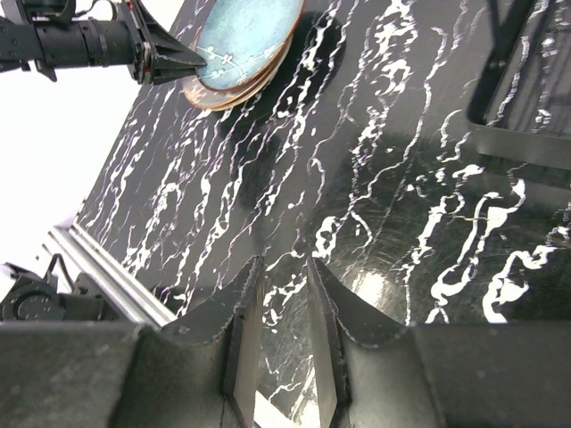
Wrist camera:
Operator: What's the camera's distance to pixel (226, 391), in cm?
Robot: It's about 7 cm away.
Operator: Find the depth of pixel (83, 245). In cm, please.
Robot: I'd estimate 65 cm.
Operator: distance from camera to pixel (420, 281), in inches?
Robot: Its depth is about 12 in.
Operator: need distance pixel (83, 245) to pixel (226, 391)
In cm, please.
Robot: Roughly 70 cm in a straight line.
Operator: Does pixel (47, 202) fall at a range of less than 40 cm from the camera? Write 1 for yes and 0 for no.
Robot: 0
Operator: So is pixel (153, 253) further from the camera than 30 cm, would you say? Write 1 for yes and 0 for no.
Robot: 1
